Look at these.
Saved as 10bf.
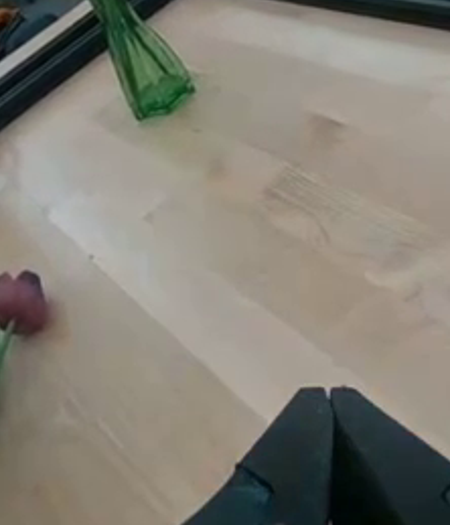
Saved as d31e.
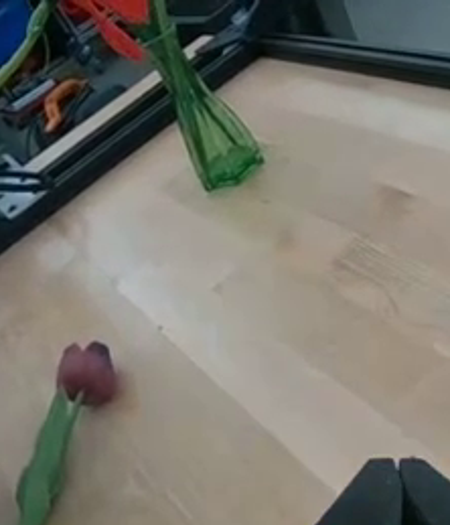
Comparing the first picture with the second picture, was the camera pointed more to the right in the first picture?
Yes.
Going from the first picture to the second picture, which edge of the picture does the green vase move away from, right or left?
Left.
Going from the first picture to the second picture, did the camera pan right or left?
Left.
